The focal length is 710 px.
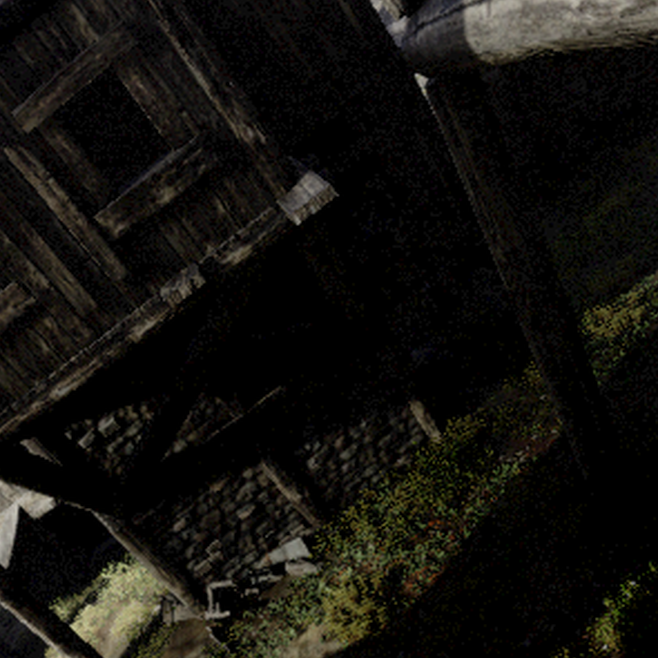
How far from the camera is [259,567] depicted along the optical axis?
37.6 ft

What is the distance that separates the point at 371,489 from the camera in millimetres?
11673

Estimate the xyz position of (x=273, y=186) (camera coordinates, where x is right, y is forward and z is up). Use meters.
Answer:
(-0.59, 7.82, 1.38)

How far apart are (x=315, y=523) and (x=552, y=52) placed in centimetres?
891

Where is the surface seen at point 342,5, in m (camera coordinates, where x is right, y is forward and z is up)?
(0.15, 9.88, 3.87)

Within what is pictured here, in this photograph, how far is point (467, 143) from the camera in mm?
6143

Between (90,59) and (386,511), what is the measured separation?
285 inches

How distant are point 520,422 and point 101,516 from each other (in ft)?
21.3

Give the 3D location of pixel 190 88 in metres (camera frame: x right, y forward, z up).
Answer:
(-1.34, 7.43, 2.21)

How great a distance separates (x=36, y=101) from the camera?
705 centimetres

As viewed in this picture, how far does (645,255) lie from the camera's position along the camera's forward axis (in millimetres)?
12729

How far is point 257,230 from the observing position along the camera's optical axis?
25.7 ft

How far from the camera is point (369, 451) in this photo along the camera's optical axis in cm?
1144

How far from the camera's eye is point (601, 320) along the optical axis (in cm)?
1174

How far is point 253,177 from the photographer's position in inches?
306
